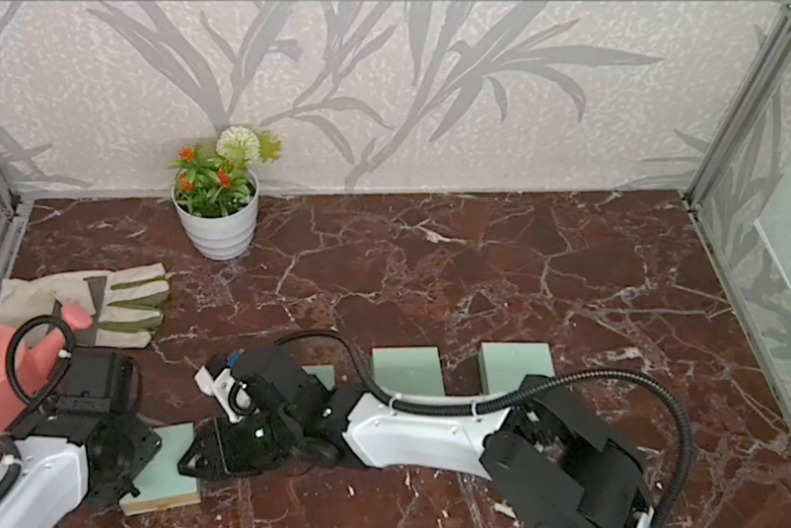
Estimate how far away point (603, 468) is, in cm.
56.3
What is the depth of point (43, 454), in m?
0.592
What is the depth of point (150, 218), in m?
1.209
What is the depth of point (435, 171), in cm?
124.5
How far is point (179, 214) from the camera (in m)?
1.077
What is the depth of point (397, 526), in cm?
88.2
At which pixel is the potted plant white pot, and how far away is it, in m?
(216, 188), 1.024 m
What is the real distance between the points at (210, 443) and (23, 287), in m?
0.475
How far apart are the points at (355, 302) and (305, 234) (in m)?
0.161
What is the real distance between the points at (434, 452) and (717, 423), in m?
0.555
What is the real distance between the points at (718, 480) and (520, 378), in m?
0.270
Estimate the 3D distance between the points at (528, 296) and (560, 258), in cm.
10.4
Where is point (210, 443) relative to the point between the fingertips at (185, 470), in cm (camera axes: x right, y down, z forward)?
4.1, -5.0, -7.2
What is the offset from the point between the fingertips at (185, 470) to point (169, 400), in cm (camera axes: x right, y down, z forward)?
-4.5, -6.2, 11.6
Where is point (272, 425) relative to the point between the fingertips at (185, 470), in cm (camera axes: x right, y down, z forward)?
11.1, -7.4, -8.8
